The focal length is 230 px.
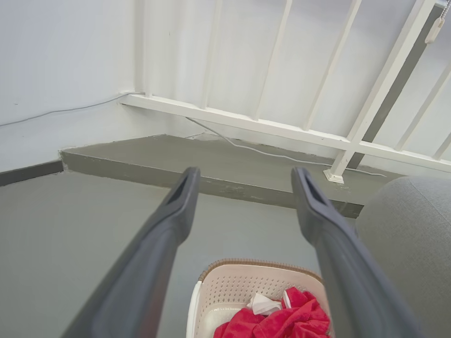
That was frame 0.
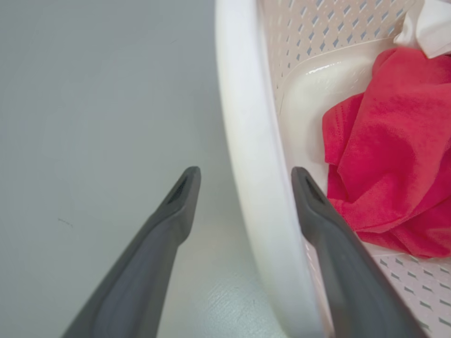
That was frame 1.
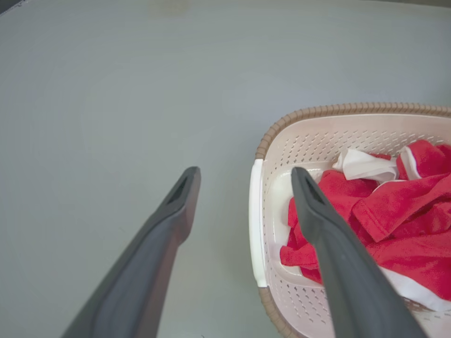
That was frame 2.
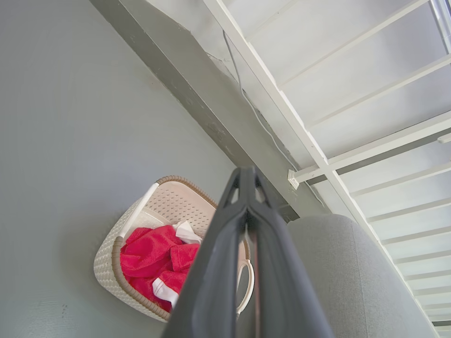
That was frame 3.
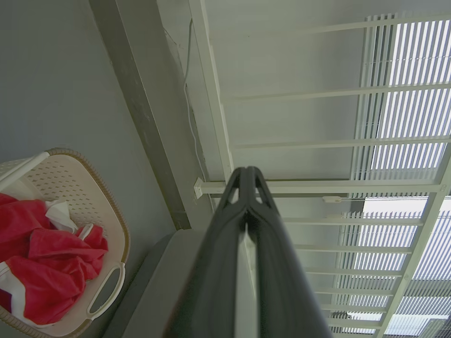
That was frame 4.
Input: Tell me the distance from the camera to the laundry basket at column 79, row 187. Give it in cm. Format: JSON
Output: {"result_cm": 44.4}
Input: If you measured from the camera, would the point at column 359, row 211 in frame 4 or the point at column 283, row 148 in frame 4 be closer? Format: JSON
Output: {"result": "point at column 283, row 148 in frame 4"}
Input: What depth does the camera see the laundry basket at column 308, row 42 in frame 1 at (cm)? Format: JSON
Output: {"result_cm": 15.9}
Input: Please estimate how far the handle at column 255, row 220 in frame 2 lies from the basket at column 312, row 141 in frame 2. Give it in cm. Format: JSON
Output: {"result_cm": 14.9}
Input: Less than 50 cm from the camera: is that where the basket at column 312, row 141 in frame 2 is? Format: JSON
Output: {"result": true}
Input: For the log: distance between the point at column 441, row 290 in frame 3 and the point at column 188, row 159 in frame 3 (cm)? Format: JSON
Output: {"result_cm": 163.1}
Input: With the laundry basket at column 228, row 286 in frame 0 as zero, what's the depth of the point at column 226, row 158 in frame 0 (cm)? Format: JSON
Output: {"result_cm": 42.0}
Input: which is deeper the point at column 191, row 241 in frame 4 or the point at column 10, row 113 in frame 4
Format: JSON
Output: {"result": "point at column 191, row 241 in frame 4"}
